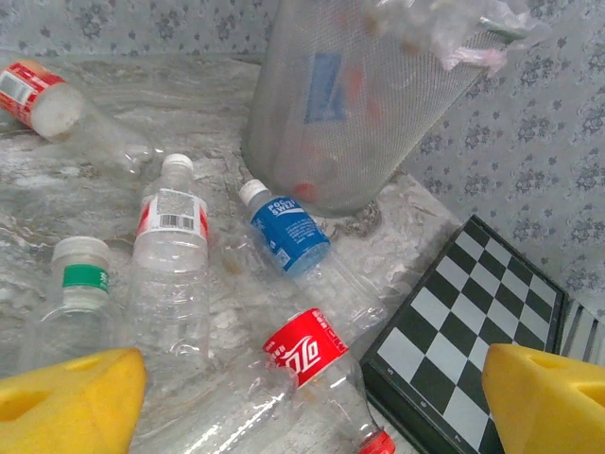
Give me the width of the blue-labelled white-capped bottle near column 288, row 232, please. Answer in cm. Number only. 5.2
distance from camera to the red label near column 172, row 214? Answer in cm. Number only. 32.1
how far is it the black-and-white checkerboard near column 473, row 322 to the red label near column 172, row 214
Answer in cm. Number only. 34.5
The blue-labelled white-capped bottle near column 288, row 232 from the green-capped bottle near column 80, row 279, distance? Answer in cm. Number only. 18.4
